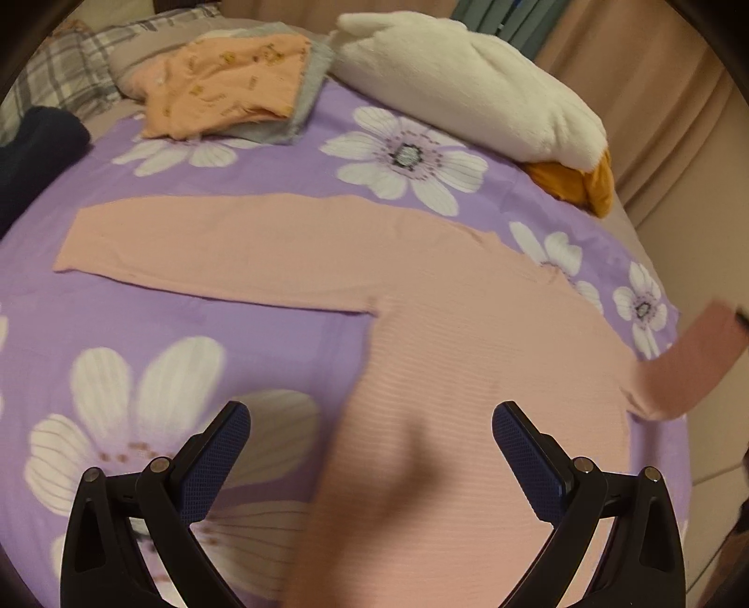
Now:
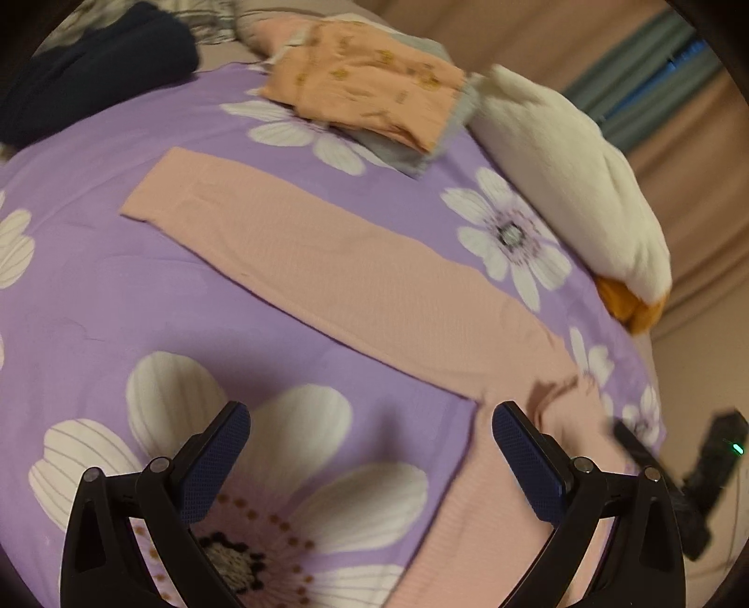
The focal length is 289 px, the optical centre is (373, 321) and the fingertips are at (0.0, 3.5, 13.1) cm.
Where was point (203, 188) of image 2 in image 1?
[103, 228]
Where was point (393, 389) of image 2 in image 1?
[261, 322]
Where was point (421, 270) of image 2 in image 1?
[288, 215]
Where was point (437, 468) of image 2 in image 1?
[327, 390]
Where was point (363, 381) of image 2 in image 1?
[231, 323]
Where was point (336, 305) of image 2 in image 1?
[205, 270]
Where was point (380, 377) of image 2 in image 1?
[246, 315]
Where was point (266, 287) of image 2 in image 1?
[149, 278]
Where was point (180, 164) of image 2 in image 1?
[86, 218]
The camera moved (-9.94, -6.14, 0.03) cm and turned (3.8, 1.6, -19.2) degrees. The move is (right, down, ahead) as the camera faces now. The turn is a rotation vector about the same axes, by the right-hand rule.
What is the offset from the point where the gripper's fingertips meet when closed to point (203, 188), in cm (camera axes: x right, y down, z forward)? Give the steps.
Match in image 1: (103, 228)
Lens distortion: too large to triangulate
Depth by eye ≈ 18.8 cm
Right of the camera ≈ -13.8 cm
Down from the camera ≈ -10.8 cm
From the fingertips = (right, down, depth) - fingertips = (-13.8, -10.8, 18.8) - (0.0, 3.5, 13.1) = (-13.8, -14.3, 5.7) cm
Between the fingers? no
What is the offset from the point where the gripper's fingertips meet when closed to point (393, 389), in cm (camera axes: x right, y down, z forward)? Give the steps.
Match in image 1: (261, 322)
Lens distortion: small
Without the rotation = (261, 322) rotated by (-3.8, -1.6, 19.2) degrees = (255, 302)
Disparity in x = 255 - 393 = -138 px
Pixels from centre = 255 - 373 = -118 px
Depth = (focal length * move right - pixels from centre * move ahead) / disparity = (289 * (-9.94) - (-118) * 0.03) / (-138) = (-2872.66 - (-3.54)) / (-138) = -2869.12 / (-138) = 20.8 cm
Right of the camera = (x - centre x) * depth / focal length = (393 - 373) * 20.8 / 289 = 1.4 cm
Down from the camera = (y - centre y) * depth / focal length = (389 - 321) * 20.8 / 289 = 4.9 cm
From the fingertips = (right, down, depth) - fingertips = (1.4, 4.9, 20.8) - (0.0, 3.5, 13.1) = (1.4, 1.4, 7.7) cm
Between the fingers? no
